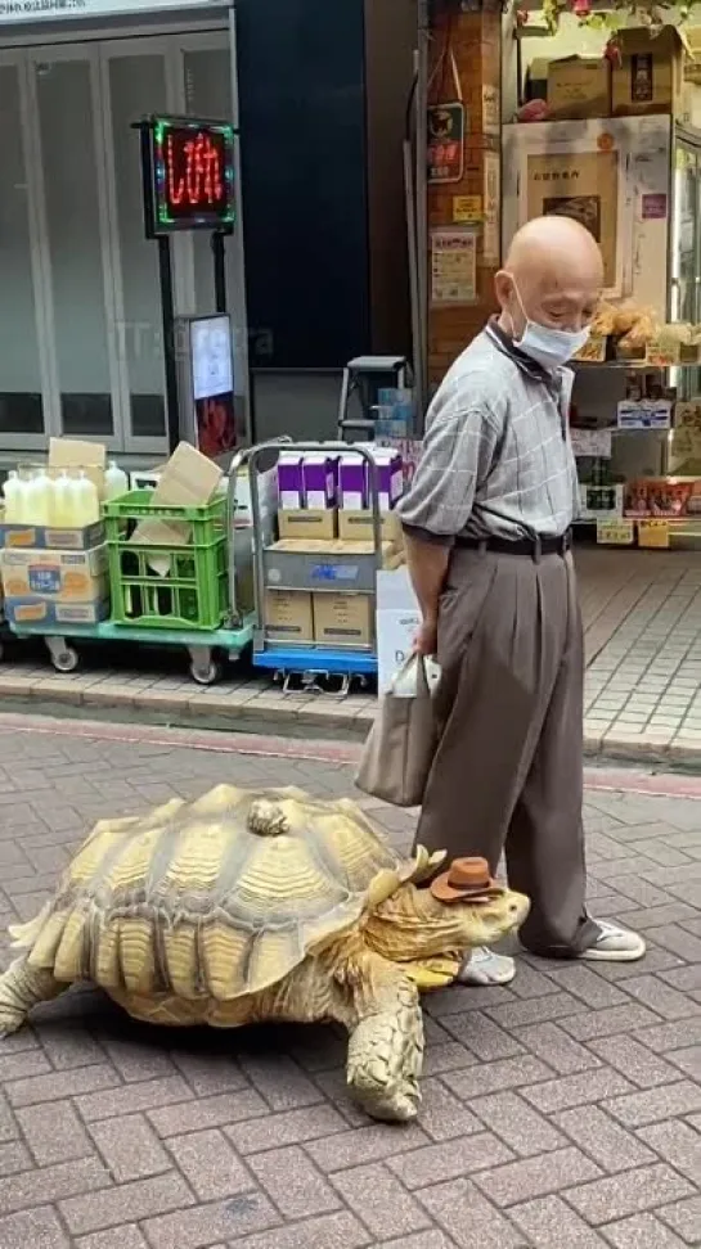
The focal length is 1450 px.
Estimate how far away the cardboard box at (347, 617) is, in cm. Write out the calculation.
Edges: (313, 620), (374, 620)
Actual span ≈ 28.4 cm
Apparent span = 374 - 313 = 61 px
Depth = focal length * actual span / apparent span = 1450 * 28.4 / 61 = 675.1 cm
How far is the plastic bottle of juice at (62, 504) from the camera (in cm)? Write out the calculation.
Edges: (62, 474), (62, 528)
Actual span ≈ 26.2 cm
Apparent span = 528 - 474 = 54 px
Depth = focal length * actual span / apparent span = 1450 * 26.2 / 54 = 703.5 cm
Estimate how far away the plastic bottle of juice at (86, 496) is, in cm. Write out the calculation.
Edges: (81, 470), (83, 528)
Actual span ≈ 27.9 cm
Apparent span = sqrt((83 - 81)^2 + (528 - 470)^2) = 58 px
Depth = focal length * actual span / apparent span = 1450 * 27.9 / 58 = 697.5 cm
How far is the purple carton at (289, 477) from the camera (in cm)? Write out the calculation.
Edges: (289, 452), (290, 510)
Actual span ≈ 27.3 cm
Apparent span = sqrt((290 - 289)^2 + (510 - 452)^2) = 58 px
Depth = focal length * actual span / apparent span = 1450 * 27.3 / 58 = 682.5 cm
